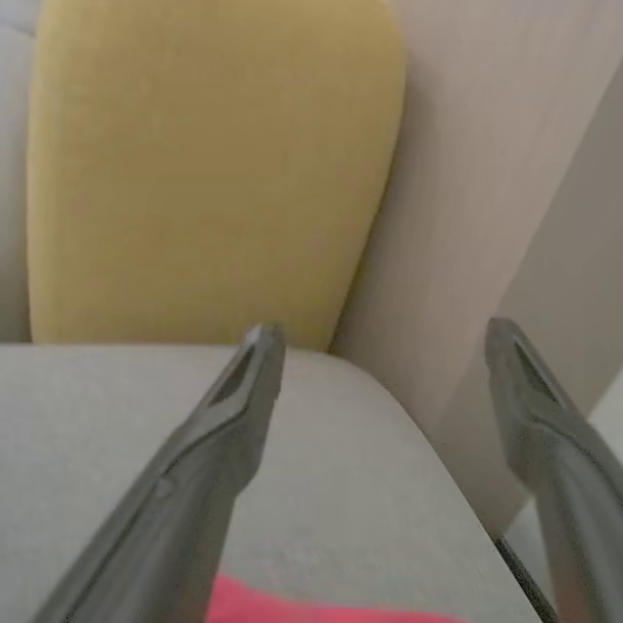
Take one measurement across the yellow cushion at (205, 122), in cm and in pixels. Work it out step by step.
Real size ≈ 29.0 cm
Edges: (31, 116), (396, 129)
Size in pixels = √((396 - 31)² + (129 - 116)²) = 365 px
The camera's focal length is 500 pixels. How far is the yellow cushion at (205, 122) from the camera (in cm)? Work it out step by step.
Depth = focal length · real size / size in pixels = 500 · 29.0 / 365 = 39.7 cm
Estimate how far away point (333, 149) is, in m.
0.431
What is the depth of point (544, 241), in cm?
36.4
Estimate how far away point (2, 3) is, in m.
1.316
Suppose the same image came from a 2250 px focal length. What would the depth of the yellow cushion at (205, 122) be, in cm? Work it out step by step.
Depth = focal length · real size / size in pixels = 2250 · 29.0 / 365 = 178.8 cm
